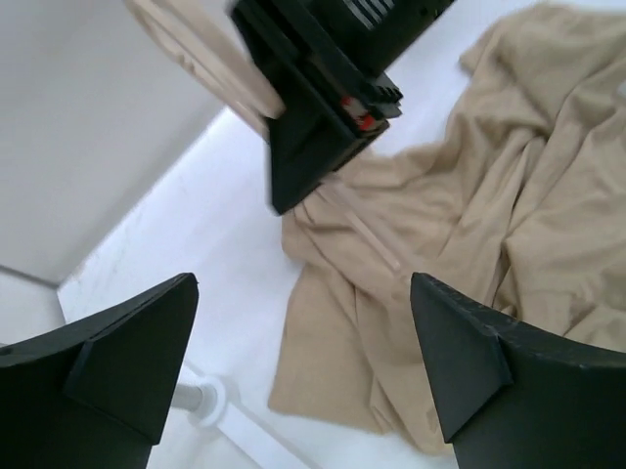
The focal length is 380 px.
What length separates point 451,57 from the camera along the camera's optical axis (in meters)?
0.505

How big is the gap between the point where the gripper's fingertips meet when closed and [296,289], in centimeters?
30.5

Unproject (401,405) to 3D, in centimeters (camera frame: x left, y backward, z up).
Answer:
(-7.2, -32.0, -13.9)

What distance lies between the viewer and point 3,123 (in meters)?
0.518

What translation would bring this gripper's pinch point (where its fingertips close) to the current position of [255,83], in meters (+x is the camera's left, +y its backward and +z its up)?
(0.025, -0.046, 0.096)

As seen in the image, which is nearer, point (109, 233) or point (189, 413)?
point (189, 413)

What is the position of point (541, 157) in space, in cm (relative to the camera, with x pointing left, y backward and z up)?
(-22.5, -37.9, 8.2)

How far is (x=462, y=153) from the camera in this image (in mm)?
421

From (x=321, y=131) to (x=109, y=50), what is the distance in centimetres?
50.0

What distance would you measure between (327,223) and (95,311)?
41.2cm

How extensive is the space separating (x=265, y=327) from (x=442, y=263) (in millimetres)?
219

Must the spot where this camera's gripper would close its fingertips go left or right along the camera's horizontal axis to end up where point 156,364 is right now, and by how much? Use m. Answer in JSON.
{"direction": "left", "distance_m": 0.041}

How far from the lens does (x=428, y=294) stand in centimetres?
12.4

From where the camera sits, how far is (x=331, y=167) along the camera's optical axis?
22.0 centimetres

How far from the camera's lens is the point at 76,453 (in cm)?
7.8

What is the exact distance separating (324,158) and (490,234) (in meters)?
0.211

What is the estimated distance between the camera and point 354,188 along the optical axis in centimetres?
45.2

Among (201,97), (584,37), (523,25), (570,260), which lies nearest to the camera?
(570,260)

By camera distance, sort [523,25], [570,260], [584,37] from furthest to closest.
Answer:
[523,25]
[584,37]
[570,260]

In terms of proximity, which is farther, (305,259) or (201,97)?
(201,97)

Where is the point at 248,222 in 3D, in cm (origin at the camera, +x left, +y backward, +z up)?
(9.4, -53.6, 2.5)

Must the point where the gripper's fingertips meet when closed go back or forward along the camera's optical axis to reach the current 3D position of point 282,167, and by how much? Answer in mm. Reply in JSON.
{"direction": "forward", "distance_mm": 84}

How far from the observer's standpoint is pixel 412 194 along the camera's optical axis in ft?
1.424

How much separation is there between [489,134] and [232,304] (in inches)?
14.28

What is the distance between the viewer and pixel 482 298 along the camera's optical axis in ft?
1.107

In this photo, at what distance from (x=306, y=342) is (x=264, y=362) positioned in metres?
0.059

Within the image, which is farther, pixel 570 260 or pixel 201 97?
pixel 201 97
